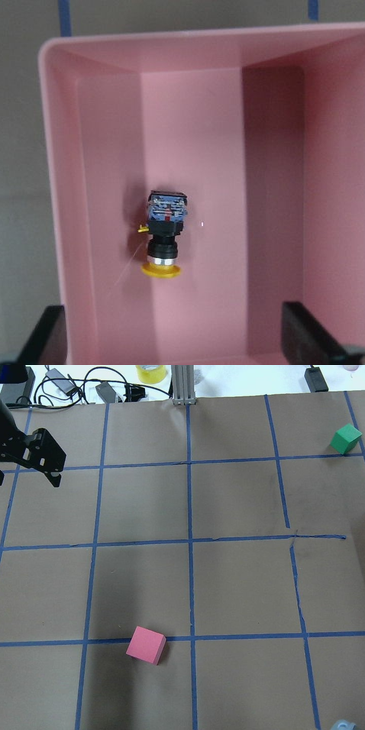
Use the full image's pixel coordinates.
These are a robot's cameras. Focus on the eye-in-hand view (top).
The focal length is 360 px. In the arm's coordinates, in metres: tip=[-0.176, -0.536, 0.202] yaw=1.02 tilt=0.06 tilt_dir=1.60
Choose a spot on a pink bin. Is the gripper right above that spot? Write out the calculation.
Pink bin: at (68, 230)
Where the gripper would land: (149, 232)
Offset right in the picture ≈ -0.065 m
Offset up in the picture ≈ 0.015 m
Picture right, in the arm's axes = (cos(yaw), sin(yaw)) = (cos(1.02), sin(1.02)) = (0.523, 0.852)
Picture up, in the arm's axes = (-sin(yaw), cos(yaw)) = (-0.852, 0.523)
Move = offset right × picture right + offset up × picture up = -0.065 × (0.523, 0.852) + 0.015 × (-0.852, 0.523) = (-0.047, -0.048) m
Goal = tip + move = (-0.176, -0.536) + (-0.047, -0.048) = (-0.223, -0.584) m
Length of the move = √((-0.047)² + (-0.048)²) = 0.067 m
Lined up (within 0.02 m)? 0.067 ≥ 0.02, so no
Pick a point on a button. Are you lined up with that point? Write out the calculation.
Button: at (164, 232)
Where the gripper would land: (149, 232)
Offset right in the picture ≈ 0.013 m
Offset up in the picture ≈ 0.000 m
Picture right, in the arm's axes = (cos(yaw), sin(yaw)) = (cos(1.02), sin(1.02)) = (0.523, 0.852)
Picture up, in the arm's axes = (-sin(yaw), cos(yaw)) = (-0.852, 0.523)
Move = offset right × picture right + offset up × picture up = 0.013 × (0.523, 0.852) + 0.000 × (-0.852, 0.523) = (0.007, 0.011) m
Goal = tip + move = (-0.176, -0.536) + (0.007, 0.011) = (-0.169, -0.525) m
Length of the move = √(0.007² + 0.011²) = 0.013 m
Lined up (within 0.02 m)? 0.013 < 0.02, so yes
